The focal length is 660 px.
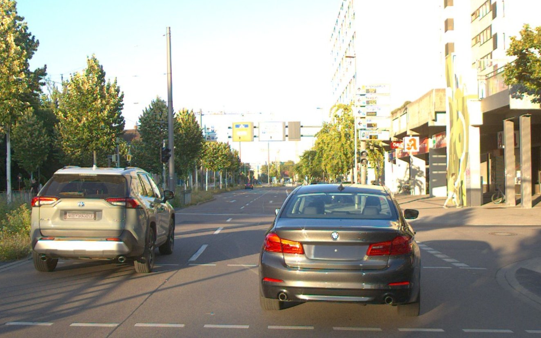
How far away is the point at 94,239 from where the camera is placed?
9.74 meters

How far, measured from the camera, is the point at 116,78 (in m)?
27.8

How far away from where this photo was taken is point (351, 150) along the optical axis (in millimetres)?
44161

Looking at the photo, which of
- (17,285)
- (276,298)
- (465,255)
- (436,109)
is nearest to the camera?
(276,298)

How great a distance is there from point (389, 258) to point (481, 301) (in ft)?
8.75

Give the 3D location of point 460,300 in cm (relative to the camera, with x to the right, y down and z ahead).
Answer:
(247, 163, 854)

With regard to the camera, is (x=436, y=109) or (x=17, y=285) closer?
(x=17, y=285)

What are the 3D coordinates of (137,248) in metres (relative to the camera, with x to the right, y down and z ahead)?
(-2.00, 1.15, 9.92)

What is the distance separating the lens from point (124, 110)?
2823cm

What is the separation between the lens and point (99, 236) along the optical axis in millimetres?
9670

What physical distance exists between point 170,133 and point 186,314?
3094 centimetres

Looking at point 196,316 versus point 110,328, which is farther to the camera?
point 196,316

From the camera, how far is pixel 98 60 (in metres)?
28.4

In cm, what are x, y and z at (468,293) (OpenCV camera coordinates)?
(274, 165, 911)

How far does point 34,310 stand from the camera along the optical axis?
777cm

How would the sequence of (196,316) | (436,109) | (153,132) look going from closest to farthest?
1. (196,316)
2. (436,109)
3. (153,132)

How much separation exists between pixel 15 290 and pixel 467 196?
2931 centimetres

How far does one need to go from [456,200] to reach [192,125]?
27.1 meters

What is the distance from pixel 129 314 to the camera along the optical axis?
7.40 meters

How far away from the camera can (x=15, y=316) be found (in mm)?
7394

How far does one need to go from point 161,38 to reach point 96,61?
10.4m

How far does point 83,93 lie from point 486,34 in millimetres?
58233

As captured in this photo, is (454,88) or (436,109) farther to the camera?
(436,109)
